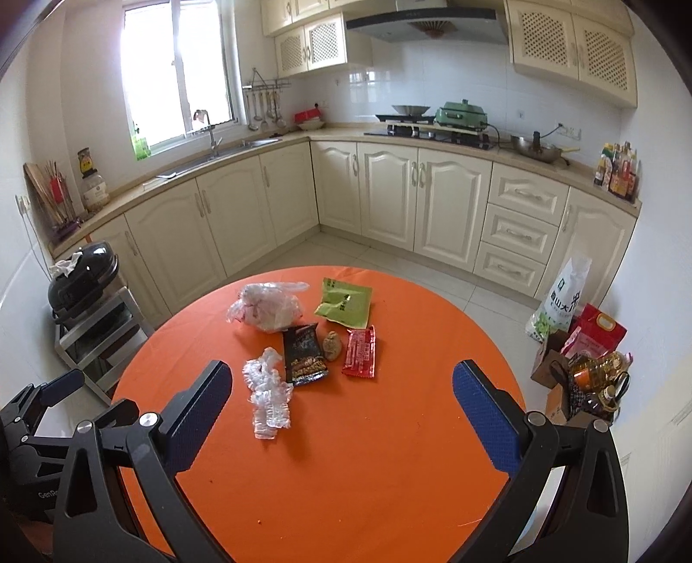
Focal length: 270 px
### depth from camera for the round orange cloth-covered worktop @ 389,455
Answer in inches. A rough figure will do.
The camera is 9 in from the round orange cloth-covered worktop @ 389,455.

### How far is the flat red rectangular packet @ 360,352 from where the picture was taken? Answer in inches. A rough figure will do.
Around 13 in.

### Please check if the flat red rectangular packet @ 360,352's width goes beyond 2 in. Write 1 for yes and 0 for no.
0

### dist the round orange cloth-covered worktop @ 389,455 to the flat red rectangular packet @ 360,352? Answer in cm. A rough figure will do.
My estimate is 14 cm.

